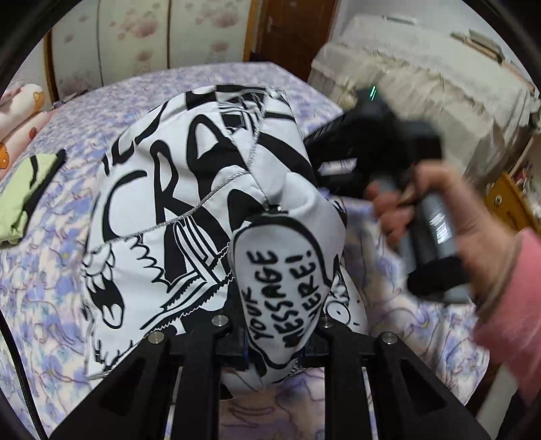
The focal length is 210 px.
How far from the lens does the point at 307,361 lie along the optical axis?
0.224 ft

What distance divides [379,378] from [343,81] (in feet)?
5.076

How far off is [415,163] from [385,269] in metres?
0.179

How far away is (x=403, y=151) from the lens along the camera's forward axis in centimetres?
13.9

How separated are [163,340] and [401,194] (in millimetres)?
174

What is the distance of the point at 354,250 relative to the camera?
28.0cm

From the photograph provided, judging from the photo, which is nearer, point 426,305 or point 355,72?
point 426,305

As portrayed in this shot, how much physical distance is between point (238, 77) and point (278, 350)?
1.057m

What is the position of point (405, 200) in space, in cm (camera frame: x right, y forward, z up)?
(10.2, 13.1, 2.2)

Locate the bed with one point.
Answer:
(51,271)

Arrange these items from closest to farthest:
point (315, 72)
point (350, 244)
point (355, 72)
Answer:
point (350, 244), point (355, 72), point (315, 72)

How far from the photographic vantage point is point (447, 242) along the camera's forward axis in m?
0.097

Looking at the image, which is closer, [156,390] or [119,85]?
[156,390]

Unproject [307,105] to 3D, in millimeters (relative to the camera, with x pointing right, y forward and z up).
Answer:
(124, 585, 403)

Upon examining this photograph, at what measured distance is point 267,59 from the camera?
1719 millimetres

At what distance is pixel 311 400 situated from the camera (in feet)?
0.521

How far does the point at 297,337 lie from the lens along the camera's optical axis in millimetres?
67

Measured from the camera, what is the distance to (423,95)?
645mm

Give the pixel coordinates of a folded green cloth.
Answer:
(24, 196)
